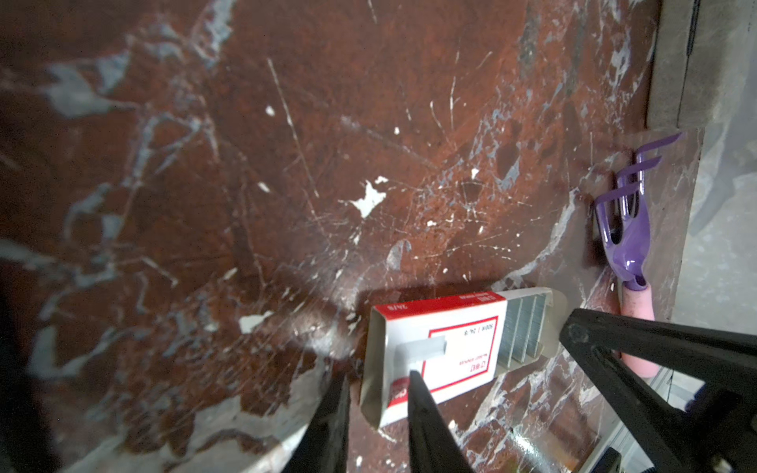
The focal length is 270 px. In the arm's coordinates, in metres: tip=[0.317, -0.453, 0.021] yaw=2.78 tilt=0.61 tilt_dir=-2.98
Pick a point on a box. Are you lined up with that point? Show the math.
Box: pixel (466, 337)
Where the gripper would land if it went straight down: (375, 389)
Error right in the picture ≈ 0.042 m
Error up in the picture ≈ 0.007 m
Picture right, in the arm's axes = (cos(yaw), sin(yaw)) = (cos(2.78), sin(2.78)) = (-0.935, 0.354)
Picture up, in the arm's axes = (-sin(yaw), cos(yaw)) = (-0.354, -0.935)
Move = error right * picture right + error up * picture up = 0.042 * (-0.935, 0.354) + 0.007 * (-0.354, -0.935) = (-0.042, 0.008) m
Goal = tip + move = (0.317, -0.453) + (-0.042, 0.008) = (0.275, -0.445) m
Distance to move = sqrt((-0.042)^2 + 0.008^2) = 0.043 m
Lined up (within 0.02 m)? 0.043 >= 0.02, so no
